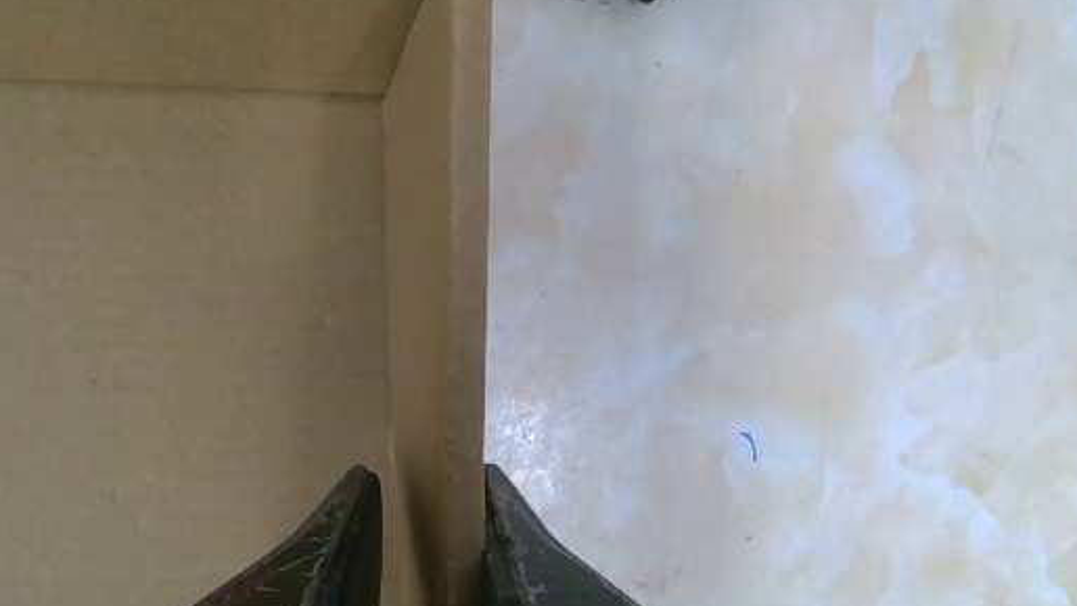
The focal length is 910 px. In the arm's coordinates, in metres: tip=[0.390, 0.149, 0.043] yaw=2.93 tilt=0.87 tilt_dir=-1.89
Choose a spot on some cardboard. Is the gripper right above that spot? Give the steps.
Cardboard: pixel (26, 113)
Going straight down, the gripper lands at: (424, 483)
Offset right in the image: about -0.069 m
Offset up in the image: about 0.064 m
Image right, in the arm's axes = (cos(yaw), sin(yaw)) = (cos(2.93), sin(2.93)) = (-0.978, 0.210)
Image up, in the arm's axes = (-sin(yaw), cos(yaw)) = (-0.210, -0.978)
Move = offset right * image right + offset up * image up = -0.069 * (-0.978, 0.210) + 0.064 * (-0.210, -0.978) = (0.054, -0.077) m
New position = tip + move = (0.390, 0.149) + (0.054, -0.077) = (0.444, 0.072) m
Distance to move = sqrt(0.054^2 + (-0.077)^2) = 0.094 m
Lined up (within 0.02 m)? 0.094 >= 0.02, so no
